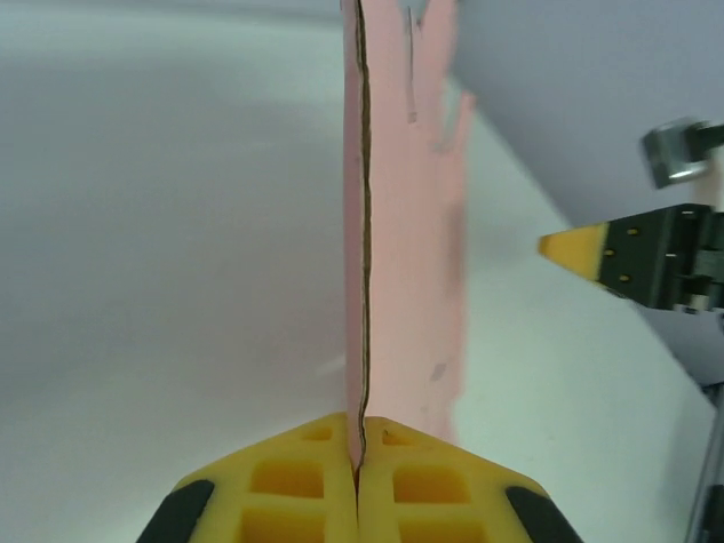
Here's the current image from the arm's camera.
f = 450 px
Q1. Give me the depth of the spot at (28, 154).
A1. Approx. 28.7 centimeters

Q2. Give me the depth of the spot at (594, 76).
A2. Approx. 60.3 centimeters

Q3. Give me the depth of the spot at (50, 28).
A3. Approx. 34.5 centimeters

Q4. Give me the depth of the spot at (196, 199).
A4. Approx. 33.7 centimeters

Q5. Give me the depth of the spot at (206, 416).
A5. Approx. 26.5 centimeters

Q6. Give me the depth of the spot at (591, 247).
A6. Approx. 25.6 centimeters

